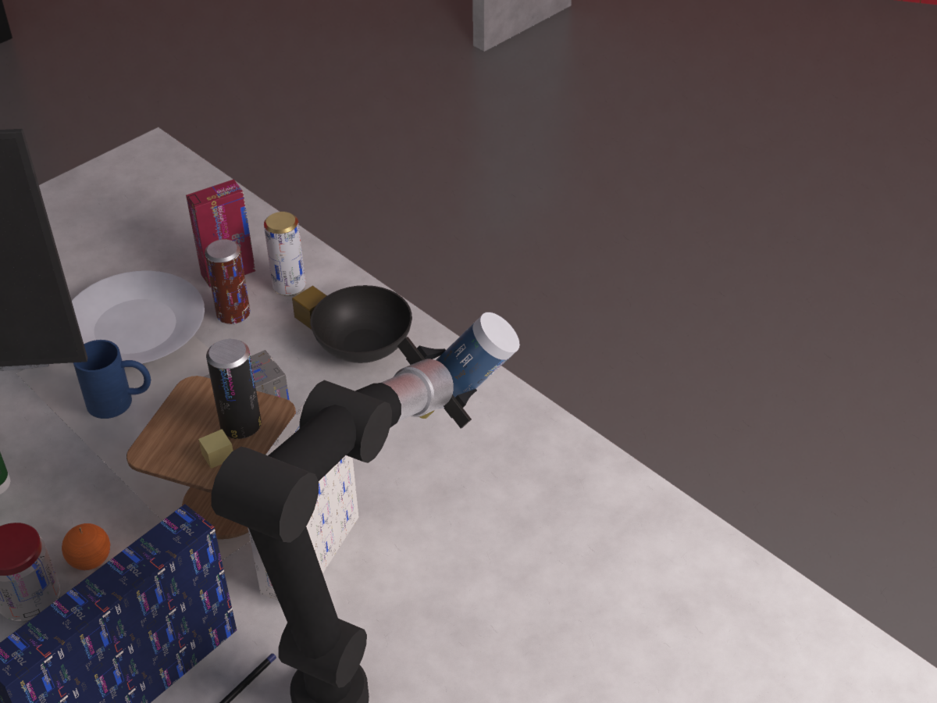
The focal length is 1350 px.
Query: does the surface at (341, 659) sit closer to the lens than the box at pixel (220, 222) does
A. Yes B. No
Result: A
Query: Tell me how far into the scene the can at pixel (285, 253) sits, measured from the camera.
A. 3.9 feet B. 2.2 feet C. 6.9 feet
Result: C
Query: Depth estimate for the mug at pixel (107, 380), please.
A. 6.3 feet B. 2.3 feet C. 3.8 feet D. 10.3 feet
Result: A
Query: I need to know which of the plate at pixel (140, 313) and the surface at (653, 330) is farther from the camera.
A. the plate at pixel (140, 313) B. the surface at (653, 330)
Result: B
